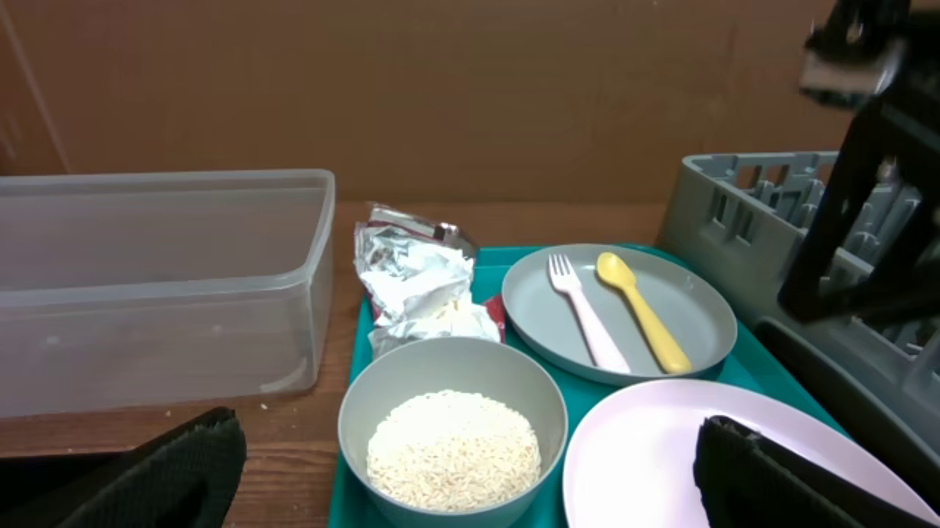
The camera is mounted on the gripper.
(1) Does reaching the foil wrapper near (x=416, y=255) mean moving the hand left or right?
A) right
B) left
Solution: B
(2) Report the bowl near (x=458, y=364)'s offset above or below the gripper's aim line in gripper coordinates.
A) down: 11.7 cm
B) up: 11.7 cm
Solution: A
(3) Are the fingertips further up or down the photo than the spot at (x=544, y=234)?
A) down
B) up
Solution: A
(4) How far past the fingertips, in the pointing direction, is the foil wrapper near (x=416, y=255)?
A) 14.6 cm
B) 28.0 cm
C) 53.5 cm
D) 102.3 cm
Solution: B
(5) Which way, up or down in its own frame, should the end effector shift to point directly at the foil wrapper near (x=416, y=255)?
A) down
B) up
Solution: A
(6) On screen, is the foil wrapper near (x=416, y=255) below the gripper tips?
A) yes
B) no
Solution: B
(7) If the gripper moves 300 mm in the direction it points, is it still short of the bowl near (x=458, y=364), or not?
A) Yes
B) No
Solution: B
